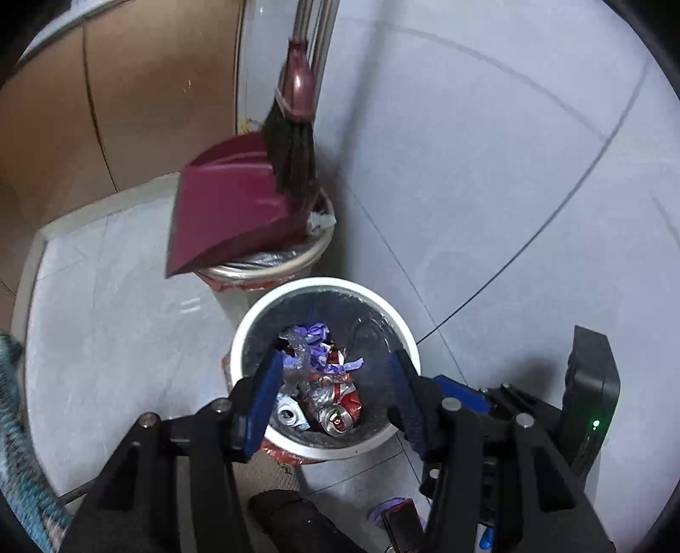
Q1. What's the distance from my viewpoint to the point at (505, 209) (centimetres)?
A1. 19.8

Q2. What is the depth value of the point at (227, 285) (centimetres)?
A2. 35.4

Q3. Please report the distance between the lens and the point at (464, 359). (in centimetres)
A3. 29.6

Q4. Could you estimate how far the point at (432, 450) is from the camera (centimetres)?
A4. 6.4

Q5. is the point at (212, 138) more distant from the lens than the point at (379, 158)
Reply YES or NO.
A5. YES

